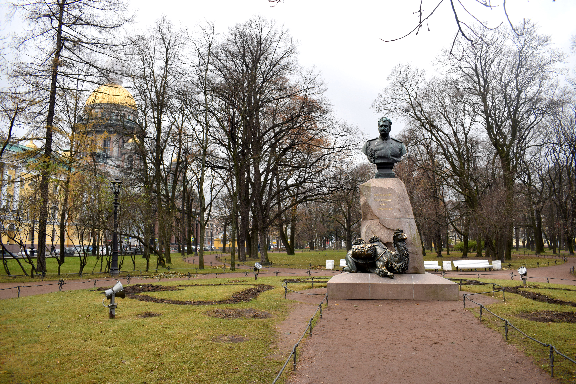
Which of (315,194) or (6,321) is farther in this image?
(315,194)

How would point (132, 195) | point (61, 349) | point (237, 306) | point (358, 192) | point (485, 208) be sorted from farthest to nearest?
point (358, 192)
point (485, 208)
point (132, 195)
point (237, 306)
point (61, 349)

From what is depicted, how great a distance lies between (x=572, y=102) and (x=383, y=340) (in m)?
35.7

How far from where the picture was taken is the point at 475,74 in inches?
1211

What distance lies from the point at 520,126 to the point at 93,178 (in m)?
32.4

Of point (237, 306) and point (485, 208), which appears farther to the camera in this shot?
point (485, 208)

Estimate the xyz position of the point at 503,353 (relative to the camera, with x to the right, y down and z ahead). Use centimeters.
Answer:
(379, 285, 670)

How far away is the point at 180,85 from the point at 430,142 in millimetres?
24556

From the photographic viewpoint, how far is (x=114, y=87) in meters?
20.2

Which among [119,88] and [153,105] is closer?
[119,88]

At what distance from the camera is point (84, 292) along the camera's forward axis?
13.7 m

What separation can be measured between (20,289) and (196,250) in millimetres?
39193

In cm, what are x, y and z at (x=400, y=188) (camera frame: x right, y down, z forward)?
(399, -12, 1344)

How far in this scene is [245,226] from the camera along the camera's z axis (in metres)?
30.2

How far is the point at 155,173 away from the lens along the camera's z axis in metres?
29.3

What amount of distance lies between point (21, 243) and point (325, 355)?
1967cm

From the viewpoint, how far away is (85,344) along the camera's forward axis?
695cm

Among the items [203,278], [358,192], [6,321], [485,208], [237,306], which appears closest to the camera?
[6,321]

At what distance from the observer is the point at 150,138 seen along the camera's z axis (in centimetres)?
2848

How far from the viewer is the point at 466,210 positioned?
33344 mm

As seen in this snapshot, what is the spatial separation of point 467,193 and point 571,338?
27.9 meters

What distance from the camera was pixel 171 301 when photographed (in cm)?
1194

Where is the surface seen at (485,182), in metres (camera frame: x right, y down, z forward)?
(20.22, -0.94, 38.97)
